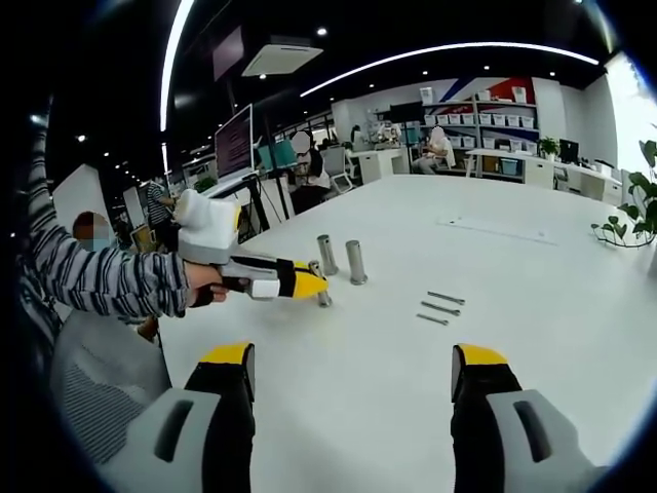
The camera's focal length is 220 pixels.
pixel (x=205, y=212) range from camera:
17.9 centimeters
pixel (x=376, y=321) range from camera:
24.7 centimeters
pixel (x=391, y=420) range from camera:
13.7 centimeters
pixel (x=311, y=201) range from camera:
248.1 centimeters
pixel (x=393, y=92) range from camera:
451.8 centimeters
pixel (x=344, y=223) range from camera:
56.3 centimeters
